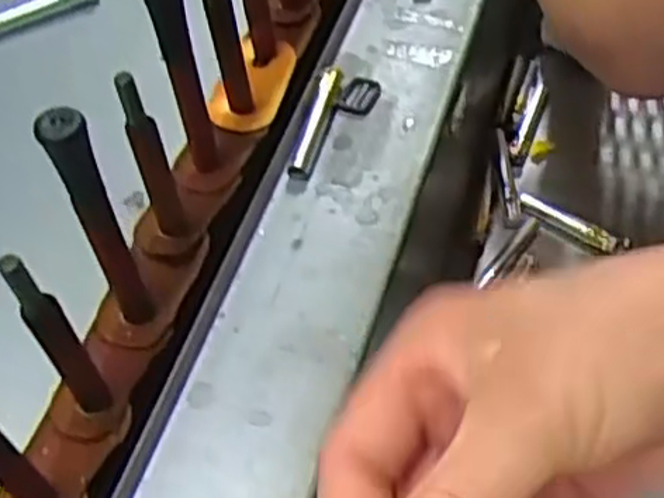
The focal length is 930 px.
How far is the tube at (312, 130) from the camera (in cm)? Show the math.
Edges: (337, 68), (296, 178)
True size ≈ 7.9 cm
Size in pixels = √((337 − 296)² + (178 − 68)²) = 117 px
Depth = focal length × true size / size in pixels = 930 × 7.9 / 117 = 62.8 cm
